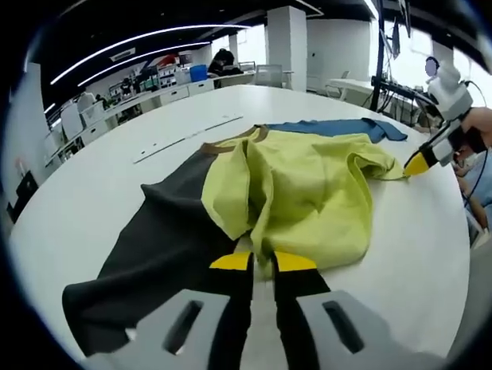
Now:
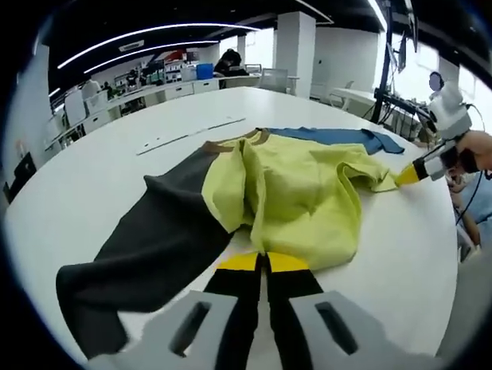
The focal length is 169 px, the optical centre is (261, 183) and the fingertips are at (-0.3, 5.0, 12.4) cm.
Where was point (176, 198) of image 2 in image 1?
[175, 206]
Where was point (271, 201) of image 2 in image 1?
[275, 202]
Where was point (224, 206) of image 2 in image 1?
[226, 212]
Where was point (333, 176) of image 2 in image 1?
[342, 169]
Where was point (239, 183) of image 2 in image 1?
[243, 185]
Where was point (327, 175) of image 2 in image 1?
[334, 169]
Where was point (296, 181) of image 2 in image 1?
[300, 178]
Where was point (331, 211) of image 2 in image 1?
[341, 206]
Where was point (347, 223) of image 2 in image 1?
[358, 218]
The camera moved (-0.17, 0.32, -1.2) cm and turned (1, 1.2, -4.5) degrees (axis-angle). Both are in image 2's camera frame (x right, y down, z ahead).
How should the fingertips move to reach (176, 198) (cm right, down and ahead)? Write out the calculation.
Match in image 1: (175, 206)
Lens distortion: small
Corrected for the turn = (175, 206) rotated by (-1, -1.2, 4.5) degrees = (169, 202)
Disparity in x = 169 - 176 = -7 px, too small to triangulate
Depth by eye: about 17.5 cm
Right of the camera: about -9.7 cm
Down from the camera: about 1.7 cm
Offset = (right, down, depth) - fingertips = (-9.7, 1.7, 17.5) - (-0.3, 5.0, 12.4) = (-9.4, -3.3, 5.1) cm
Would closing now pinch that exact spot? no
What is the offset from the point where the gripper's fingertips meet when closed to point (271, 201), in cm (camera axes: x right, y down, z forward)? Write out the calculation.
Match in image 1: (275, 202)
Lens distortion: small
Corrected for the turn = (275, 202) rotated by (-1, -1.2, 4.5) degrees = (270, 206)
Disparity in y = 206 - 201 = 5 px, too small to triangulate
Depth by eye: about 14.8 cm
Right of the camera = (x - centre x) * depth / focal length = (271 - 261) * 14.8 / 169 = 0.9 cm
Down from the camera = (y - centre y) * depth / focal length = (201 - 183) * 14.8 / 169 = 1.6 cm
Offset = (right, down, depth) - fingertips = (0.9, 1.6, 14.8) - (-0.3, 5.0, 12.4) = (1.2, -3.4, 2.4) cm
Would closing now pinch that exact spot? no
